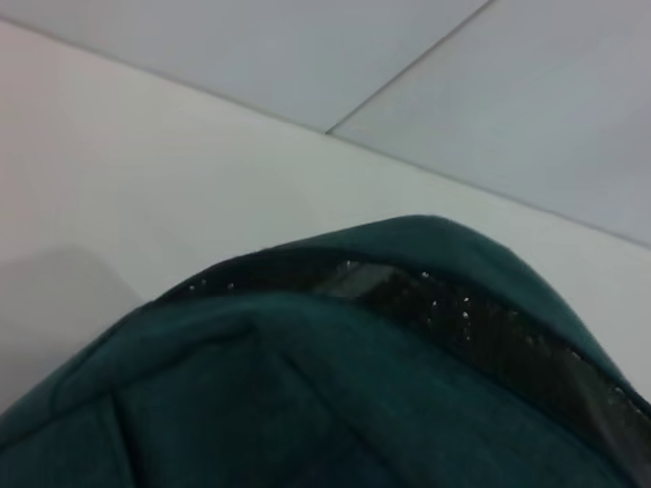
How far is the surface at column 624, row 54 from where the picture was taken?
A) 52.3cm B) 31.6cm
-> A
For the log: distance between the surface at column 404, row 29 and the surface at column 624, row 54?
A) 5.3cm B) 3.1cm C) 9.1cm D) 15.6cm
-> D
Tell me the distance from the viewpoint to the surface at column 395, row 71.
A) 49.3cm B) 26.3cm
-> A
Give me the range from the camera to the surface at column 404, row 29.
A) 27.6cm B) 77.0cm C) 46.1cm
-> C
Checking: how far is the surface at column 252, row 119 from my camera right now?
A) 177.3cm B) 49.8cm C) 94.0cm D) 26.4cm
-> B
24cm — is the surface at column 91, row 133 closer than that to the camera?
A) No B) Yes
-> A
